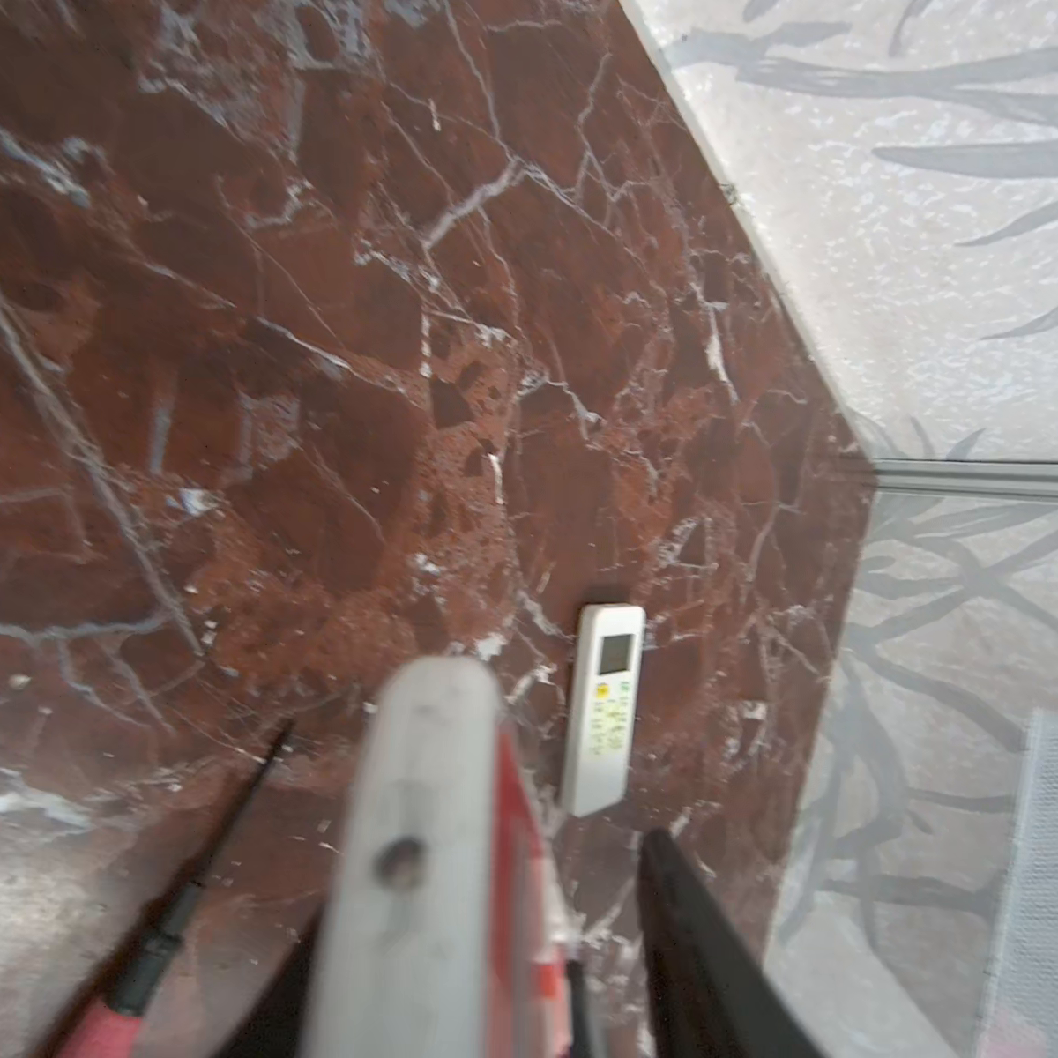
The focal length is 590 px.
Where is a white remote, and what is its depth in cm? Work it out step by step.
Pixel: (614, 626)
Edges: (589, 813), (614, 605)
Size in pixels = √((614 - 589)² + (813 - 605)²) = 209 px
Physical size ≈ 13.2 cm
Distance from the camera = focal length × physical size / size in pixels = 590 × 13.2 / 209 = 37.3 cm
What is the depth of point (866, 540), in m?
0.825
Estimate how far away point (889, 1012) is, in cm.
63.4
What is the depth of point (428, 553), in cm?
30.9
